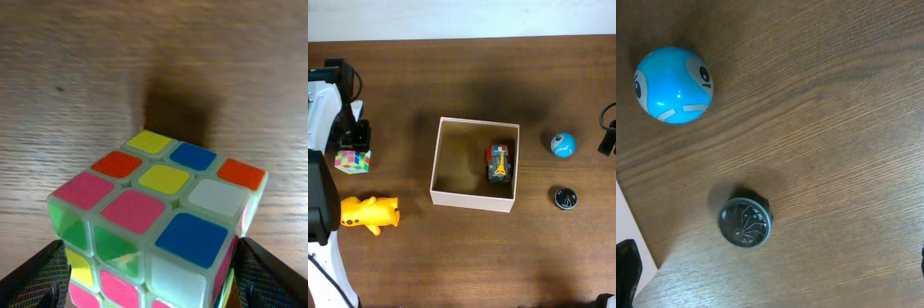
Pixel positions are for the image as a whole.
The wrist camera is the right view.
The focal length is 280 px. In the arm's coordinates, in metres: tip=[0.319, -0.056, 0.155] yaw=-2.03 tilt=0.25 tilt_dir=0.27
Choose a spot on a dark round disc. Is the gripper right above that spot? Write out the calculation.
Dark round disc: at (746, 221)
Where the gripper would land: (804, 147)
Offset right in the picture ≈ -0.049 m
Offset up in the picture ≈ -0.067 m
Picture right, in the arm's axes = (cos(yaw), sin(yaw)) = (cos(-2.03), sin(-2.03)) = (-0.443, -0.896)
Picture up, in the arm's axes = (-sin(yaw), cos(yaw)) = (0.896, -0.443)
Move = offset right · picture right + offset up · picture up = -0.049 · (-0.443, -0.896) + (-0.067) · (0.896, -0.443) = (-0.038, 0.074) m
Target = tip + move = (0.319, -0.056) + (-0.038, 0.074) = (0.281, 0.018) m
Length of the move = √((-0.038)² + 0.074²) = 0.083 m
Lined up (within 0.02 m)? 0.083 ≥ 0.02, so no
